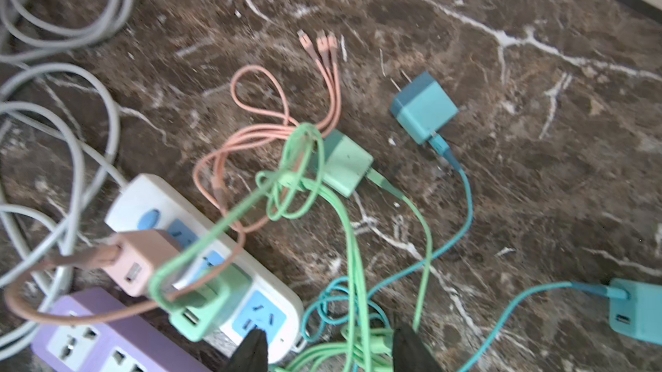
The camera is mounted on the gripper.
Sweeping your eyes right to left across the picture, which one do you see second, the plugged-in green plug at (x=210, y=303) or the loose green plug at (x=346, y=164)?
the plugged-in green plug
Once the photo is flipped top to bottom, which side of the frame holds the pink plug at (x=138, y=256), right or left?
left
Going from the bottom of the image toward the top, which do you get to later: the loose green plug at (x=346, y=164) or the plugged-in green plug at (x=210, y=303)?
the loose green plug
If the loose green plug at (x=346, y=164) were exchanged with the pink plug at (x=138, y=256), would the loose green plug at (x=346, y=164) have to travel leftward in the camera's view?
yes
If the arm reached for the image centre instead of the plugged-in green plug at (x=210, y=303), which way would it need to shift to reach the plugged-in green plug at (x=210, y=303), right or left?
left
